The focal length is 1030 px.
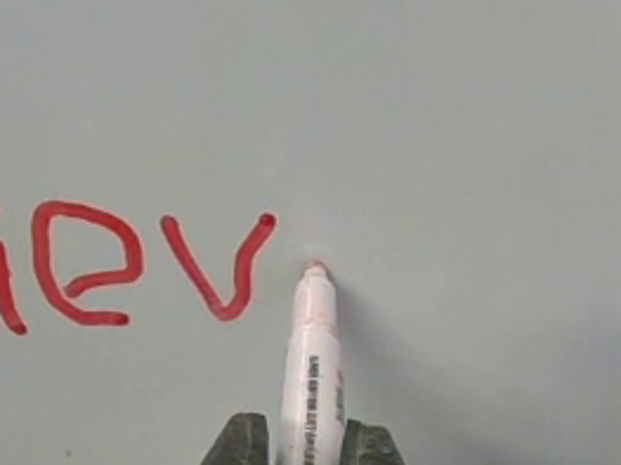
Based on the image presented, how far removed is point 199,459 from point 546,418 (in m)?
0.07

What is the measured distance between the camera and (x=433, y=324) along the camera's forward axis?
0.21m

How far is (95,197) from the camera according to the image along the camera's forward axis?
0.641ft

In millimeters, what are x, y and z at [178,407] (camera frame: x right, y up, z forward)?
(-27, -36, 211)

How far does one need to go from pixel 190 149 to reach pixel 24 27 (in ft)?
0.12

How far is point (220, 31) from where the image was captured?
186mm

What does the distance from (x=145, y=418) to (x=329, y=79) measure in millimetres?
80

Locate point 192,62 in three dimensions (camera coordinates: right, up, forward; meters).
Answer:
(-0.021, 0.030, 0.187)

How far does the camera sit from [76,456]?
0.705ft

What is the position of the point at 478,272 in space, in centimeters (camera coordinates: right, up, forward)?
(3.3, -0.8, 20.2)

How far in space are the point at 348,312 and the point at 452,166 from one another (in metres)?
0.04

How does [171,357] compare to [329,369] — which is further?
[171,357]

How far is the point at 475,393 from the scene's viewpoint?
0.21m

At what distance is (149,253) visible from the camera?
0.20m

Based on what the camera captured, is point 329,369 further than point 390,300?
No

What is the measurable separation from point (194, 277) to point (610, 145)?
0.274 feet

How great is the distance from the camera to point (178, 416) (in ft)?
0.69

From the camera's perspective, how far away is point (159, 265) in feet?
0.66

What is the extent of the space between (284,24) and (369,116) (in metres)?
0.02

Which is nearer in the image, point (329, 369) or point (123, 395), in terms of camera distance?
point (329, 369)

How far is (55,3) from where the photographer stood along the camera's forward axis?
7.22 inches
